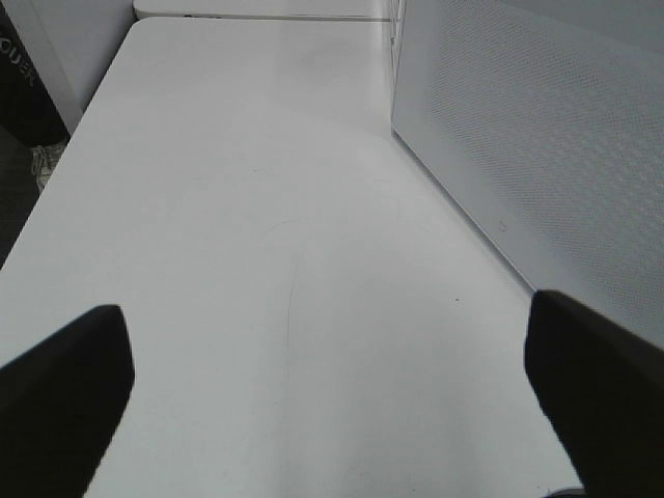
Of the point at x=64, y=469 and the point at x=67, y=54, the one sitting further away is the point at x=67, y=54.
Between the point at x=656, y=59 and the point at x=64, y=469, the distance is 0.303 metres.
The distance from the camera to the point at x=656, y=59 is 0.264 metres.
The point at x=425, y=39 appears at a camera distance of 0.450 metres.
The real-world distance between the point at x=67, y=54 and the point at x=425, y=39 is approximately 0.397 metres.
The point at x=607, y=450 lies at roughly 0.095 metres from the camera.
